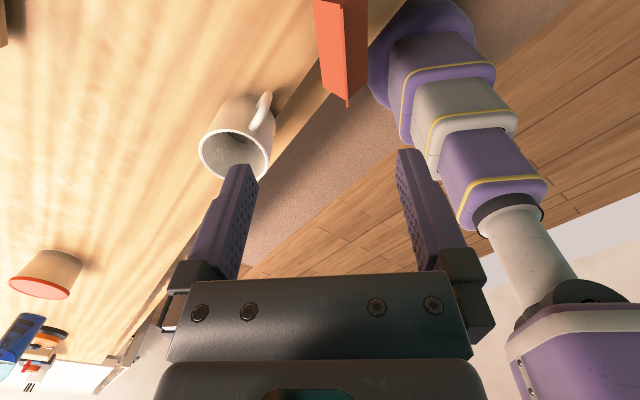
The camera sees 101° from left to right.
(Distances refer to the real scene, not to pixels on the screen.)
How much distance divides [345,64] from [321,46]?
0.157 feet

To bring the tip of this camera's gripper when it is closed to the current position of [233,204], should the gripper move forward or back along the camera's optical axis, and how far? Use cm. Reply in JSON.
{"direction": "back", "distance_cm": 2.1}

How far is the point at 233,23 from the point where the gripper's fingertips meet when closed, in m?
0.287

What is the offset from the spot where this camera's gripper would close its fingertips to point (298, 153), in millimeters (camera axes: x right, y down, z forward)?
(-133, -269, 1496)

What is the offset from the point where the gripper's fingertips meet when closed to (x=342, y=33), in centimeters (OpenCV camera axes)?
(1.6, -11.4, 7.6)

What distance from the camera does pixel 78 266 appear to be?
0.735 metres

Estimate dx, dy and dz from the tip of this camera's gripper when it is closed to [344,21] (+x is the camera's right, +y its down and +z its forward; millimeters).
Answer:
(18, -128, 83)

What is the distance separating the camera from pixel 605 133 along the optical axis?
1494mm

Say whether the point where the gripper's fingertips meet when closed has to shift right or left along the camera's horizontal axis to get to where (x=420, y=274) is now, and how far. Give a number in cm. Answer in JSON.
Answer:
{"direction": "right", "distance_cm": 2.4}

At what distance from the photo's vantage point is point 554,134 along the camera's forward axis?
150.6 cm

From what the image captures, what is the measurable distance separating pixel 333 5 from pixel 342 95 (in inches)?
2.87

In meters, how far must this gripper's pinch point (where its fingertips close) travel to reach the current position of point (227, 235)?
0.055

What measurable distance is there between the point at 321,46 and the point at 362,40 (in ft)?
0.126

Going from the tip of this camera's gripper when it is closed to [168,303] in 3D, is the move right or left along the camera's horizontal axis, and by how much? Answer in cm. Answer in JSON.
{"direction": "left", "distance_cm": 4.7}

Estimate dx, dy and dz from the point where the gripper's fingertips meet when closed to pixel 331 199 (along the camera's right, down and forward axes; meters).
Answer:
(0.082, 0.011, 1.797)

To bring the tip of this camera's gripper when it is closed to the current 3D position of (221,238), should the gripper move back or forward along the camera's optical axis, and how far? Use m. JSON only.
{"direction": "back", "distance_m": 0.032}

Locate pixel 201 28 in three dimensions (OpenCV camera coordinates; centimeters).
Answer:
(-14.2, -20.5, 31.9)

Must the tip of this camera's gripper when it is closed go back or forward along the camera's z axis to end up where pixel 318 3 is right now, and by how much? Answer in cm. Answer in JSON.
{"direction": "forward", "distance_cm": 9.5}

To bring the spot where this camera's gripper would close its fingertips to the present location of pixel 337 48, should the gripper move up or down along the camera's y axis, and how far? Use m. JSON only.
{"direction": "up", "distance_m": 0.117}

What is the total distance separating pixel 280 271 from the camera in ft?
9.127
